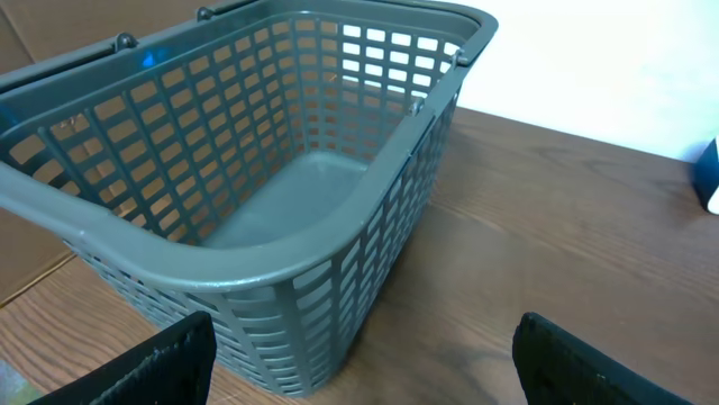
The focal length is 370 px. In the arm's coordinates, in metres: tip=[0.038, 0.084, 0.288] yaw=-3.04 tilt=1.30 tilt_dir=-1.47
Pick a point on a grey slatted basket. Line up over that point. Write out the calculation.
Grey slatted basket: at (238, 134)
Where the gripper would land: below the image
Gap right in the image ≈ -0.161 m
Gap up in the image ≈ 0.372 m
Image right, in the arm's axes = (cos(yaw), sin(yaw)) = (cos(-3.04), sin(-3.04)) = (-0.995, -0.101)
Image up, in the arm's axes = (-sin(yaw), cos(yaw)) = (0.101, -0.995)
Move = gap right · image right + gap up · image up = -0.161 · (-0.995, -0.101) + 0.372 · (0.101, -0.995) = (0.198, -0.354) m
Target = tip + move = (0.038, 0.084) + (0.198, -0.354) = (0.236, -0.270) m
Length of the move = √(0.198² + (-0.354)²) = 0.406 m
Lined up before the move (within 0.02 m)? 0.406 ≥ 0.02, so no
